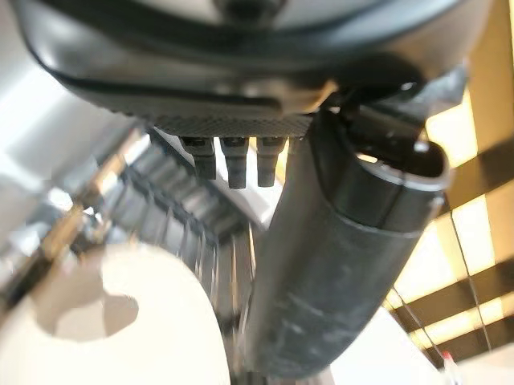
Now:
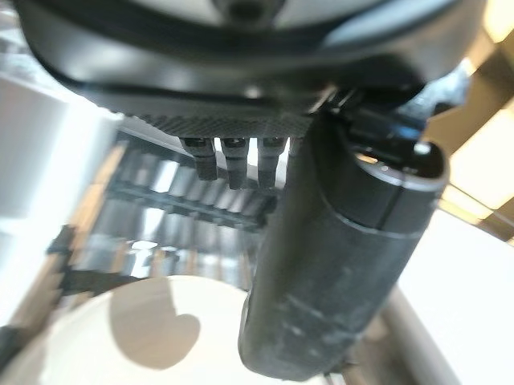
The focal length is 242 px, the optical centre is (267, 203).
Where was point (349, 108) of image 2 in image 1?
on the gripper
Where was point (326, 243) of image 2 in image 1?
on the gripper
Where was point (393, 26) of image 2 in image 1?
on the gripper
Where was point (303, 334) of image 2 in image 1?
on the gripper
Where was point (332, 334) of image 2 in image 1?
on the gripper
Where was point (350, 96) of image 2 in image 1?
on the gripper
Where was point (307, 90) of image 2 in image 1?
on the gripper
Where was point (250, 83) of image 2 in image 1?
on the gripper
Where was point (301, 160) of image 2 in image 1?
on the gripper
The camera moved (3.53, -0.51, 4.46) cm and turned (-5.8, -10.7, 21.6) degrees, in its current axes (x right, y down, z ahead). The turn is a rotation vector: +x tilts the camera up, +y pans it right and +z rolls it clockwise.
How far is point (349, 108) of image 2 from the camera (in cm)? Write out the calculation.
Match in image 1: it moves with the camera, so can't triangulate
Depth ≈ 5.4 cm
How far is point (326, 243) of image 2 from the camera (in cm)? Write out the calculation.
Match in image 1: it moves with the camera, so can't triangulate
Depth ≈ 6.0 cm
